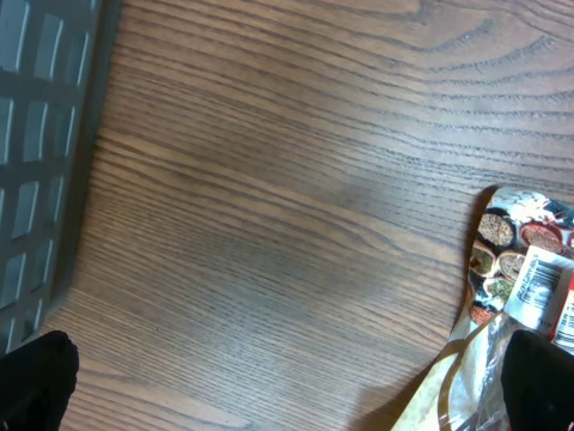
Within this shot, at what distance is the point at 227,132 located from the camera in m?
0.235

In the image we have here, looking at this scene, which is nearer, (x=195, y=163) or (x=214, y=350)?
(x=195, y=163)

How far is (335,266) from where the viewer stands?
0.242 m

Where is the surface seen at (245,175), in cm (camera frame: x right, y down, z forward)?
(-2.5, -2.4, 23.8)

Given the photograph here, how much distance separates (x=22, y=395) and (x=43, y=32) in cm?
14.6

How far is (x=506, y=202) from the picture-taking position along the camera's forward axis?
0.218 m

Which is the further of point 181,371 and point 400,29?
point 181,371

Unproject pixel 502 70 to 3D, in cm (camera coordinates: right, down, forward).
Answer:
(11.8, -8.0, 21.3)

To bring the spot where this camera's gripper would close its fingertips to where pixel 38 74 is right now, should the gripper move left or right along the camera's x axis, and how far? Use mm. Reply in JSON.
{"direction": "left", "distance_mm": 104}

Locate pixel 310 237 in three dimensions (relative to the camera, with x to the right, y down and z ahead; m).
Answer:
(0.014, 0.014, 0.240)

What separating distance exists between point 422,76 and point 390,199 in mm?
71

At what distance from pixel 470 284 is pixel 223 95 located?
18.5cm

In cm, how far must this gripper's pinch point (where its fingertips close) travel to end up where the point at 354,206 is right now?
15.1

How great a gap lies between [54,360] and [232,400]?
201 mm

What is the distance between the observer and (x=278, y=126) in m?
0.231

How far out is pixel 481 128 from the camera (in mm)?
219

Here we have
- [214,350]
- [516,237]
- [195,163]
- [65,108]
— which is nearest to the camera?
[65,108]

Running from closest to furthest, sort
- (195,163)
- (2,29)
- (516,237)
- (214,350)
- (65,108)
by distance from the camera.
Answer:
1. (2,29)
2. (65,108)
3. (516,237)
4. (195,163)
5. (214,350)

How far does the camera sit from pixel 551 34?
0.681 feet

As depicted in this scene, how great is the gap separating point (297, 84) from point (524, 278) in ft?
0.541

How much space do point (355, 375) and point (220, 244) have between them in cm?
12.2

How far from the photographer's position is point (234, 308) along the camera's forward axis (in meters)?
0.254

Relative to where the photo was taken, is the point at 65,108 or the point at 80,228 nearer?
the point at 65,108

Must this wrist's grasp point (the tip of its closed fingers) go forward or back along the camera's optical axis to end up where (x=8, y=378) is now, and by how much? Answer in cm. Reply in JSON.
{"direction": "back", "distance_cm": 1.9}

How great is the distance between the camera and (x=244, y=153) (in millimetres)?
236

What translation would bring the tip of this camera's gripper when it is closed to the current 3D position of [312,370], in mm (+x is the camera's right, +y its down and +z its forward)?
(19, 68, 161)

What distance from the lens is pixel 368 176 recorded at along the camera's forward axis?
0.230 m
